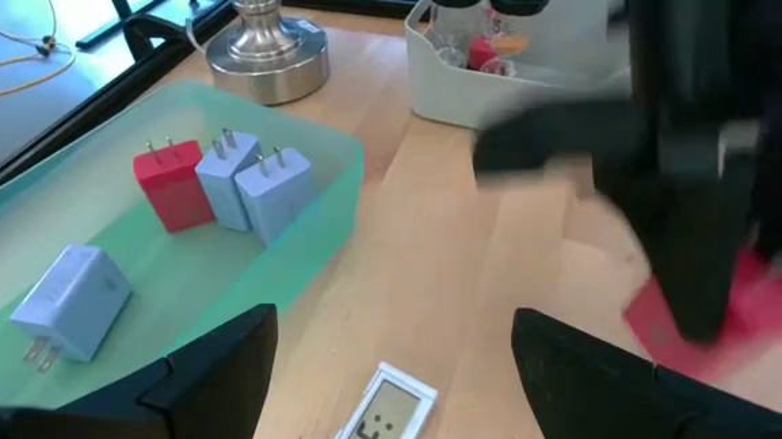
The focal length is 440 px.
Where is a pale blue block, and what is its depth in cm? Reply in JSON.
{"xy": [277, 194], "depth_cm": 28.4}
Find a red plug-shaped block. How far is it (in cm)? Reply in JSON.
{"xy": [166, 175], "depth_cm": 29.4}
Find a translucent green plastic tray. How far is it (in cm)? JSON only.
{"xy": [202, 271], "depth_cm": 31.0}
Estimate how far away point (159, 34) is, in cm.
50.9
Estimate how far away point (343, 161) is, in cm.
29.6
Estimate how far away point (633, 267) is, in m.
0.292
